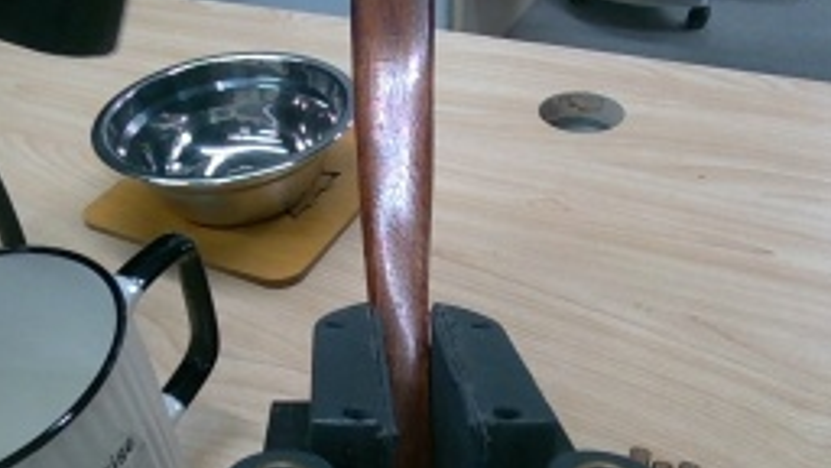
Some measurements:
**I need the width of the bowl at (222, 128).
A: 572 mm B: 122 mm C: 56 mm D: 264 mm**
B

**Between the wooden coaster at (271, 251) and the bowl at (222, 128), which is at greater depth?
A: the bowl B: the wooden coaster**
A

